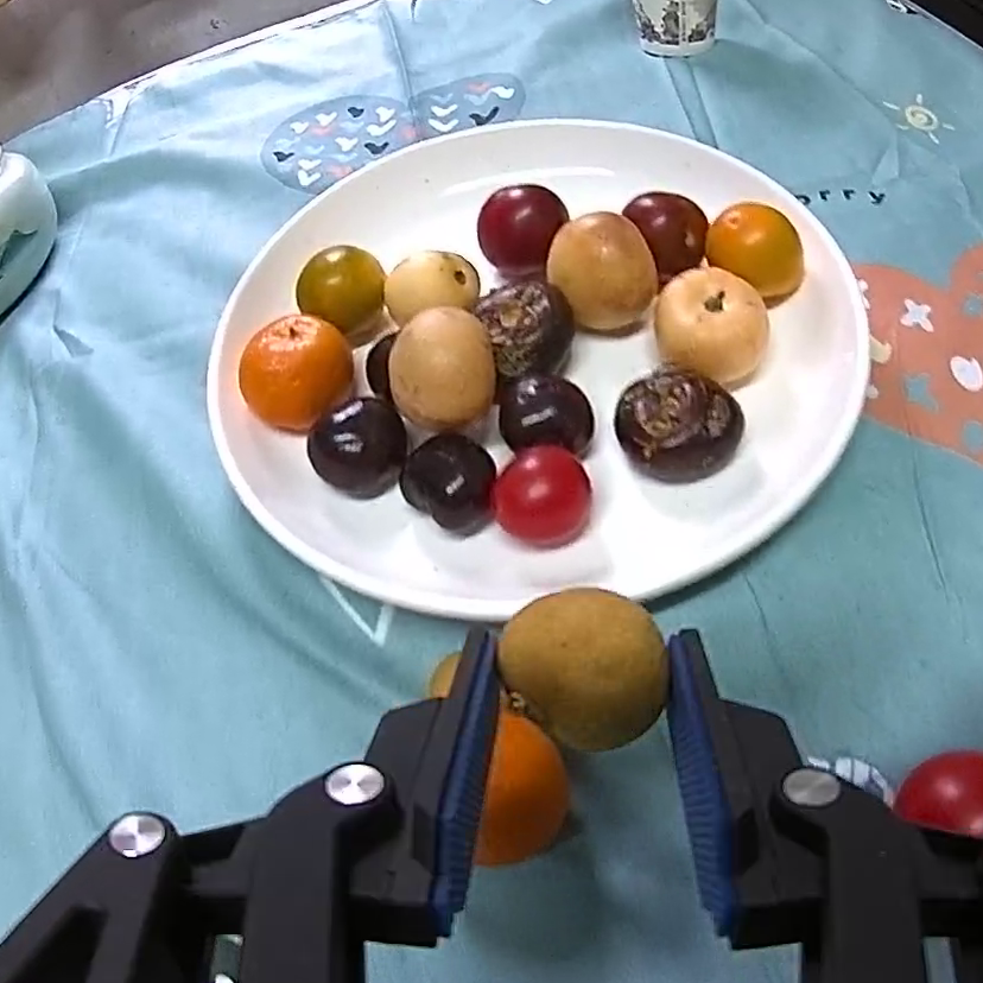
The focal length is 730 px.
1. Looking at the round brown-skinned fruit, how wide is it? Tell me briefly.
To fit around the round brown-skinned fruit, the fingers should spread 0.025 m.
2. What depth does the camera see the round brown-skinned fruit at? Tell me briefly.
Seen from the camera, the round brown-skinned fruit lies at a depth of 0.108 m.
